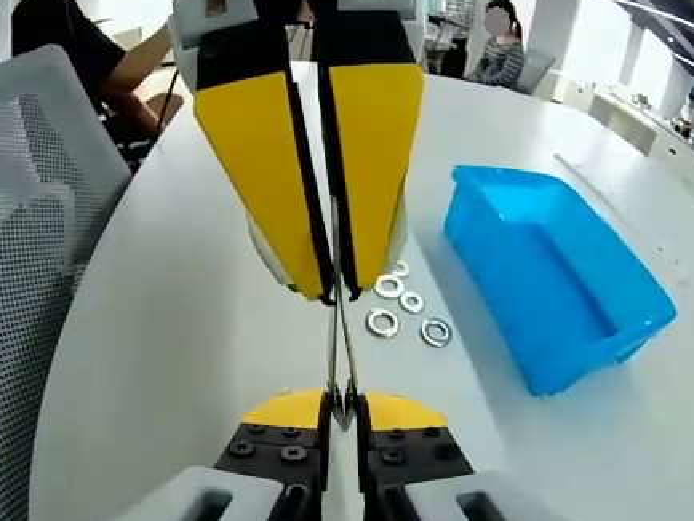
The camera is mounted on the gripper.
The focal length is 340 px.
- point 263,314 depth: 7.2 inches
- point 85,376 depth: 5.1 inches
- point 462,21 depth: 67.1 inches
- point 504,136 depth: 18.4 inches
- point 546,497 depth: 4.4 inches
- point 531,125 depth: 21.8 inches
